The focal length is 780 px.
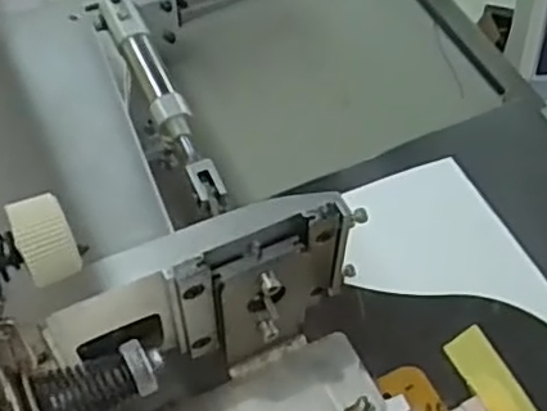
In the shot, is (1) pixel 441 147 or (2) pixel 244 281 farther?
(1) pixel 441 147

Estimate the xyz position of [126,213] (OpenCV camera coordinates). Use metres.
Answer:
(-0.069, 0.004, 0.366)

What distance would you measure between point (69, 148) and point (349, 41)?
263 mm

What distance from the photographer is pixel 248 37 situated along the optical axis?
0.562 metres

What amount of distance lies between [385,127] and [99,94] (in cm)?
20.6

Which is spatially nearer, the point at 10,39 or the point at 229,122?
the point at 10,39

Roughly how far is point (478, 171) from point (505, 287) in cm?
8.9

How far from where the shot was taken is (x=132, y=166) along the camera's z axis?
14.84 inches

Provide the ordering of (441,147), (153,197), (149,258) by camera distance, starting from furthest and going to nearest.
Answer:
(441,147) > (153,197) > (149,258)

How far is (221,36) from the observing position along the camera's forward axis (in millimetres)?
559

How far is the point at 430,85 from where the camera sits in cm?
55.5

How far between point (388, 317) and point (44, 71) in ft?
0.740

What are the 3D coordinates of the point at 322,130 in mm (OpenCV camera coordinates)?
(33, -49, 514)

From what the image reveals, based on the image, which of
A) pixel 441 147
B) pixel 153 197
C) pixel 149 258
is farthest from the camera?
pixel 441 147

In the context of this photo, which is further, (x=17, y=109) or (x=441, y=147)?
(x=441, y=147)

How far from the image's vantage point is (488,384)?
412 millimetres

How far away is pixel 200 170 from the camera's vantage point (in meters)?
0.379

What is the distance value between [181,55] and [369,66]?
0.132m

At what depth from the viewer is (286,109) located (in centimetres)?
52.5

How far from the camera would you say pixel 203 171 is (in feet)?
1.244

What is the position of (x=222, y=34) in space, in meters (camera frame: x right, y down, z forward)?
(-0.036, -0.121, 0.560)

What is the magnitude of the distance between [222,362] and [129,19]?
0.609ft

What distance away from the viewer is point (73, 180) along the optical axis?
37.6 centimetres
